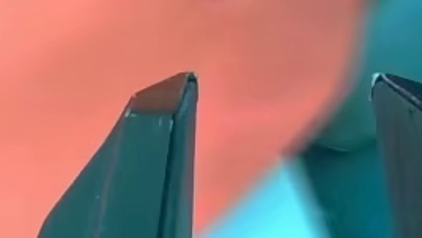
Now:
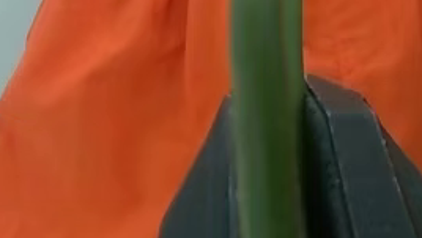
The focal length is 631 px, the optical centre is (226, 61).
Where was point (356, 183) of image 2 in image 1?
on the gripper
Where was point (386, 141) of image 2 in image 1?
on the gripper
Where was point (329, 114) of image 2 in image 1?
on the gripper
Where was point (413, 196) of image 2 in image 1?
on the gripper
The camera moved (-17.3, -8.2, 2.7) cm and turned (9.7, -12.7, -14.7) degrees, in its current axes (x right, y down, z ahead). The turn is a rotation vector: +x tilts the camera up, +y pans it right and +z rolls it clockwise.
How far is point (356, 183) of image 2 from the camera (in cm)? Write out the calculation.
Same point in image 1: it moves with the camera, so can't triangulate
Depth by eye ≈ 6.6 cm
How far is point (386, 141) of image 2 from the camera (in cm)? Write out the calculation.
Same point in image 1: it moves with the camera, so can't triangulate
Depth by eye ≈ 7.3 cm
